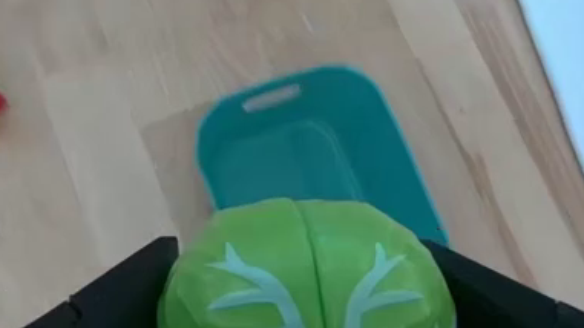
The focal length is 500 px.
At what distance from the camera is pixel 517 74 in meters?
0.356

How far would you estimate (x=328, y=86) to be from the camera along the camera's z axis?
28.3 centimetres

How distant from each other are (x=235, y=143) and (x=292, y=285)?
0.234 meters

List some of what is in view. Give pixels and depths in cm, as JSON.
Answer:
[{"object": "light-green ball", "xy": [308, 321], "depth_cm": 7.1}]

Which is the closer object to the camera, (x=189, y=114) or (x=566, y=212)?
(x=189, y=114)

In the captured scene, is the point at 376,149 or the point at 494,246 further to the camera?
the point at 494,246

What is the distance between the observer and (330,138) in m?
0.314

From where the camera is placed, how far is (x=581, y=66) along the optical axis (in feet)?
1.180

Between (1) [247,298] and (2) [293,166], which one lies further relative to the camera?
(2) [293,166]

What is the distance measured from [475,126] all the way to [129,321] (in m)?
0.311

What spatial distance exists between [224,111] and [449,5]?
0.192 meters

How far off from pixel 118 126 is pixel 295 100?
0.354 feet

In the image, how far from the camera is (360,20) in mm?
343

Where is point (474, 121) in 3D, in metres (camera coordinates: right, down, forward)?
(0.121, -0.028, 0.341)

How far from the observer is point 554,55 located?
35.8 cm

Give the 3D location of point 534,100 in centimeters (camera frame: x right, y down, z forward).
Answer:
(16.5, -4.3, 35.3)

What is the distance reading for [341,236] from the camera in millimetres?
79

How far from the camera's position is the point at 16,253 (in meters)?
0.268
